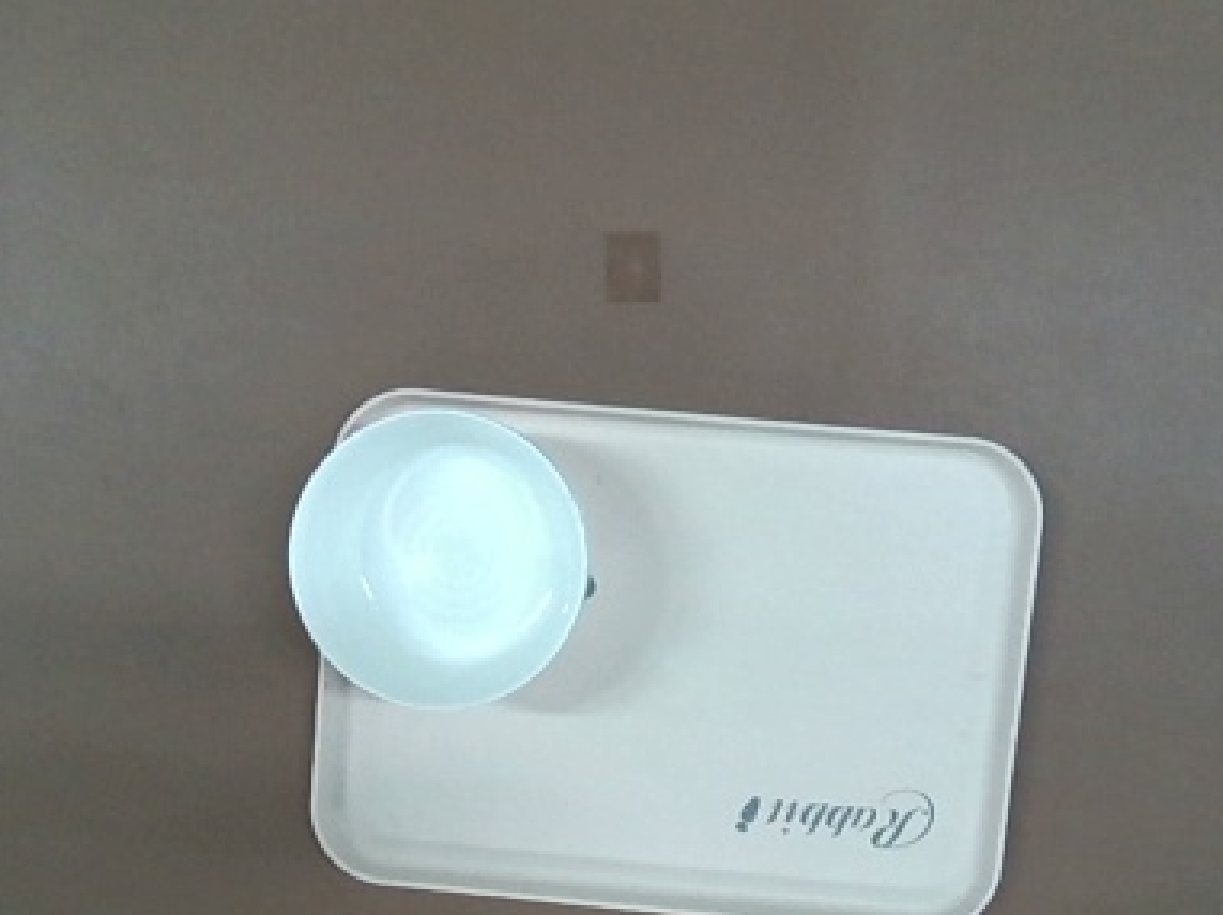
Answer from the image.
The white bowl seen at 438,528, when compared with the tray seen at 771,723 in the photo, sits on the left.
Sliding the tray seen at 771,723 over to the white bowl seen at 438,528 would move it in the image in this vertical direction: up.
